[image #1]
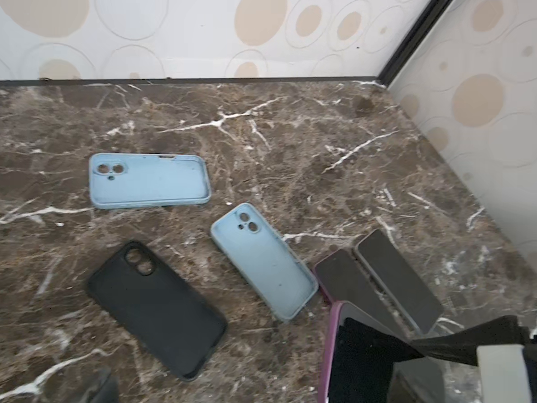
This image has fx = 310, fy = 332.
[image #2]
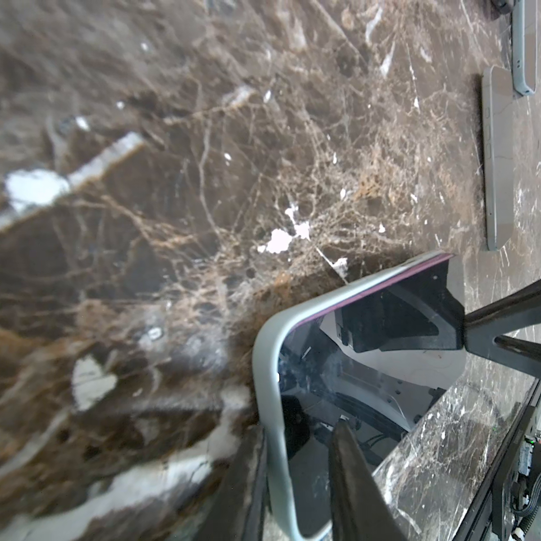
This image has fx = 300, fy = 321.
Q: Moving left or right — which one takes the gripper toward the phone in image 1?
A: Left
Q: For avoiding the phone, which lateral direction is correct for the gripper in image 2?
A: Left
